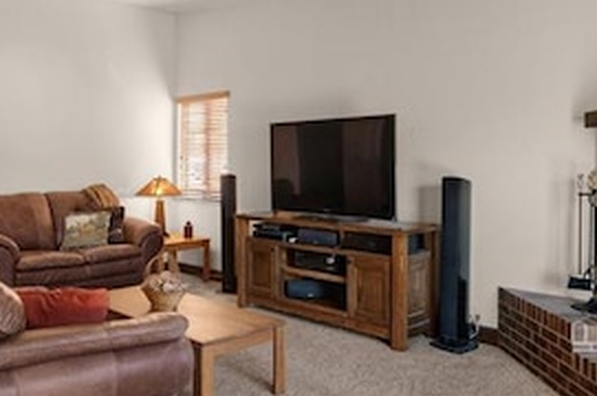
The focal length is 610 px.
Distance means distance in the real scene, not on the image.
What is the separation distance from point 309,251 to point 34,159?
258 cm

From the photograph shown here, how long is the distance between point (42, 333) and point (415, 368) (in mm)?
2506

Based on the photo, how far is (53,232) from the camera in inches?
194

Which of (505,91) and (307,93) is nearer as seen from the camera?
(505,91)

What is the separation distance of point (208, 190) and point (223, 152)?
18.1 inches

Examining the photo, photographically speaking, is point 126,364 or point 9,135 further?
point 9,135

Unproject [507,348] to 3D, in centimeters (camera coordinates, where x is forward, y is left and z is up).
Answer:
(411, -131, -95)

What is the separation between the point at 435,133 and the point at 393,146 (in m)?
0.42

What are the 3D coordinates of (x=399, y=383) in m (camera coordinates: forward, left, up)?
(3.44, -0.53, -1.00)

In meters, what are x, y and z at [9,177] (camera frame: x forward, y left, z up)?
(5.00, 2.51, 0.18)

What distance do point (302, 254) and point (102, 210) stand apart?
182 cm

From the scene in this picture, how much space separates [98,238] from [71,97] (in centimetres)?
143

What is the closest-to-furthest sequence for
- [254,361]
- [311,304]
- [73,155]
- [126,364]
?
[126,364] < [254,361] < [311,304] < [73,155]

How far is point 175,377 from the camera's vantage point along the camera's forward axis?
6.76 feet

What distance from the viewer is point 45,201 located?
5.00m

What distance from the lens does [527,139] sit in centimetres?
421

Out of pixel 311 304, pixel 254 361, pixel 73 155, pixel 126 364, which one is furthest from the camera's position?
pixel 73 155

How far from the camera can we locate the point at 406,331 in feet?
13.2

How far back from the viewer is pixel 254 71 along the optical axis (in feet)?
18.4

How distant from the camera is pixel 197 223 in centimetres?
616

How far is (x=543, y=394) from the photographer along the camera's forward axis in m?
3.40

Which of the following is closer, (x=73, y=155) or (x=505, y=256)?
(x=505, y=256)

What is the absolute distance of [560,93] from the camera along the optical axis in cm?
408
